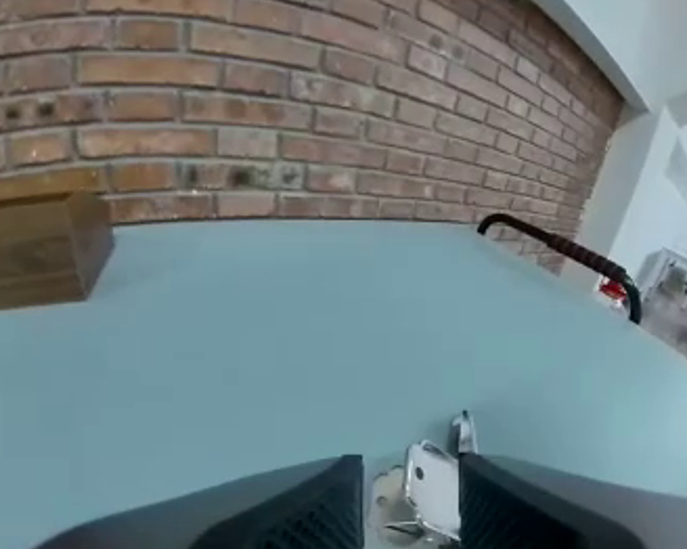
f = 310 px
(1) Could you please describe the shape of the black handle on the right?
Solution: It is a long bar that bends down at both ends.
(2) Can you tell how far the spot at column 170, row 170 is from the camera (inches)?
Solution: 21.0
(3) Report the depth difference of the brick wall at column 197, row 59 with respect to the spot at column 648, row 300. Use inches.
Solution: -86.9
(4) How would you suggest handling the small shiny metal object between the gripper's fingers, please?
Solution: Close the fingers gently around it and check that the grip is secure before lifting.
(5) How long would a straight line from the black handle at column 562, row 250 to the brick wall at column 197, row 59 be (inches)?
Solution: 31.9
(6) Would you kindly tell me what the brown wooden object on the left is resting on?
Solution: The light blue surface.
